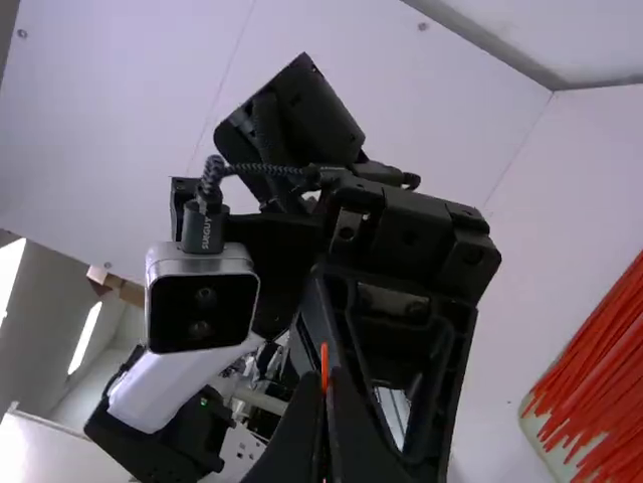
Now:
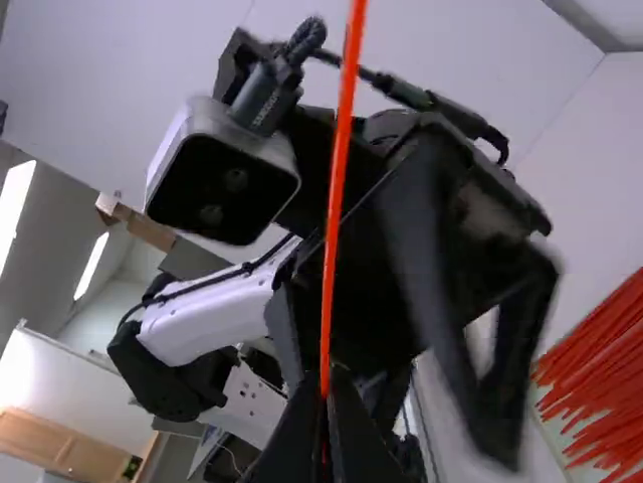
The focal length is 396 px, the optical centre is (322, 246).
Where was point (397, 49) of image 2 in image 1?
[362, 106]
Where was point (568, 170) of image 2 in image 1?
[535, 200]
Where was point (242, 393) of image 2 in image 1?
[239, 455]
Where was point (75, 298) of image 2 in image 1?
[69, 372]
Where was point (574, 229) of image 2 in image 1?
[548, 256]
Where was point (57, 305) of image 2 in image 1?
[51, 382]
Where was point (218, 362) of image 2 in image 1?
[212, 426]
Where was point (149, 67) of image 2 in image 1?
[132, 144]
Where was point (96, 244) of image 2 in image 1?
[89, 315]
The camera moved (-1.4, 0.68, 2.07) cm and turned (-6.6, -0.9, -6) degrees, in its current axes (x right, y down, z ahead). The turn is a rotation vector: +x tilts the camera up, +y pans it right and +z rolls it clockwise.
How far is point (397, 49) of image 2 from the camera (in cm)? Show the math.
Same point in image 1: (362, 106)
Lens distortion: small
With the camera's turn undone = (362, 106) rotated by (6.6, 0.9, 6) degrees = (388, 58)
Parallax in x = 388 - 397 = -9 px, too small to triangulate
Estimated depth ≈ 73.6 cm
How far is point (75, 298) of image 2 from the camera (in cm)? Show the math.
Same point in image 1: (69, 372)
Lens distortion: small
With the camera's turn undone = (69, 372) rotated by (6.6, 0.9, 6) degrees = (75, 297)
Parallax in y = 297 - 298 = -1 px, too small to triangulate
Estimated depth ≈ 420.5 cm
